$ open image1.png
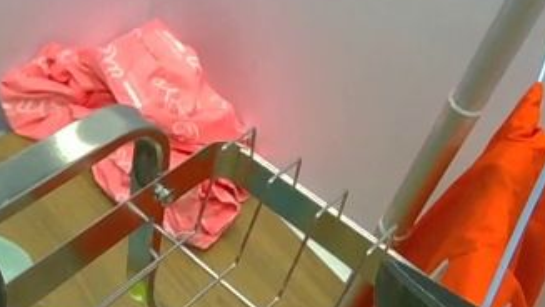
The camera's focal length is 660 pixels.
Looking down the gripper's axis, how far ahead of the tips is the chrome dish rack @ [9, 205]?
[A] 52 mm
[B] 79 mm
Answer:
B
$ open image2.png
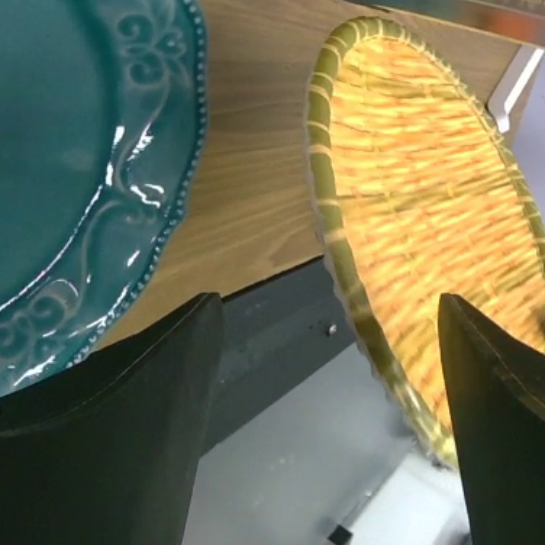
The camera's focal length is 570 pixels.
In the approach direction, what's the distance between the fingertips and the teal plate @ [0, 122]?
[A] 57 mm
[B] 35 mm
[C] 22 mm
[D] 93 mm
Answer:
A
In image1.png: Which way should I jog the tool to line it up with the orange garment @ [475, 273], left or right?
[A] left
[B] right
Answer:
B
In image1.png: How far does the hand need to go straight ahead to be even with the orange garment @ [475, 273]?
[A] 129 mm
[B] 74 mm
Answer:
A
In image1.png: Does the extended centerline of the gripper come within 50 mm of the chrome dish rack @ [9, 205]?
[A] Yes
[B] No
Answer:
B
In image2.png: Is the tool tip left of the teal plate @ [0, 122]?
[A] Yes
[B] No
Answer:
B
